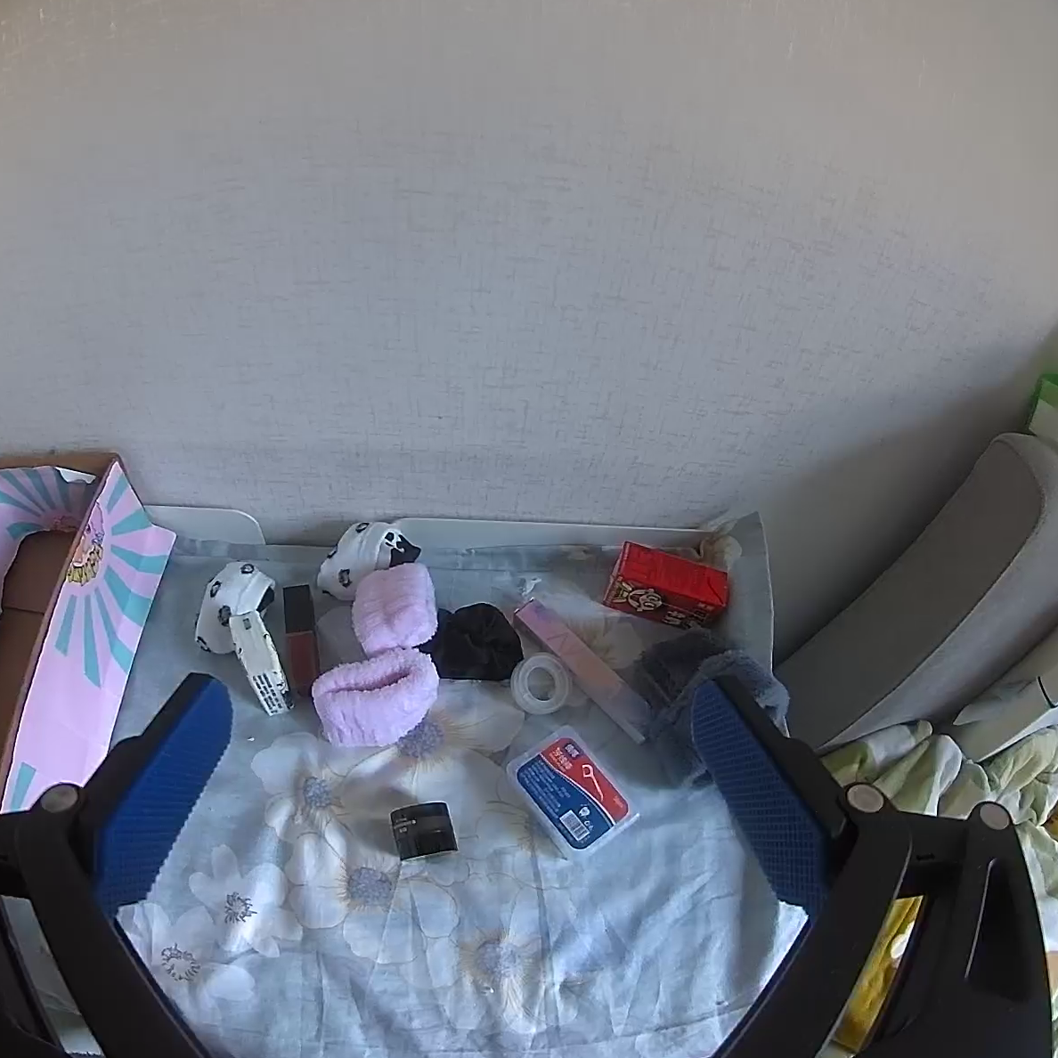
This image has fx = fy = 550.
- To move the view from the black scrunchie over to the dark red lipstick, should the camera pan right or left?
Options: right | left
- left
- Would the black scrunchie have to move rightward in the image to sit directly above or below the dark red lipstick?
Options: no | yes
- no
